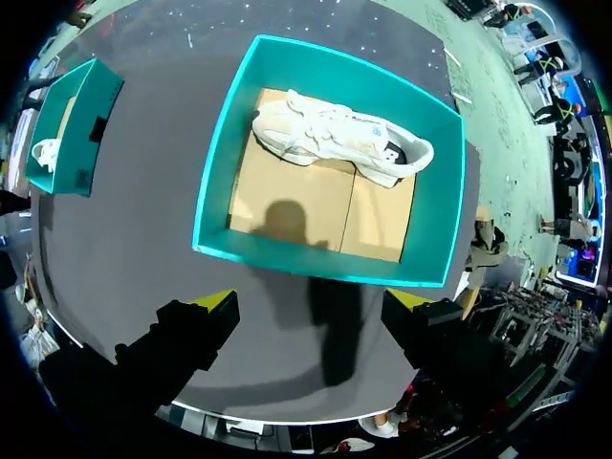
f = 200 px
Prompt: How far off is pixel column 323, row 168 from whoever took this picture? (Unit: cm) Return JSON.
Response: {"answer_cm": 35.6}

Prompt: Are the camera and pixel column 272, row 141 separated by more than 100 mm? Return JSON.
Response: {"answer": true}

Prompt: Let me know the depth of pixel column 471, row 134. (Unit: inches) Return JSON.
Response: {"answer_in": 53.8}

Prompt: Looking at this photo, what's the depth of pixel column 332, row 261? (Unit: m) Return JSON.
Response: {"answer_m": 0.291}

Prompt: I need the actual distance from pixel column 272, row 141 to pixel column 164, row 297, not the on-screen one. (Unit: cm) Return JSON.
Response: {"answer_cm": 38.0}

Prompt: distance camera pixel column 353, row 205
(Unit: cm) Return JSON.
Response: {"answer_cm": 37.0}

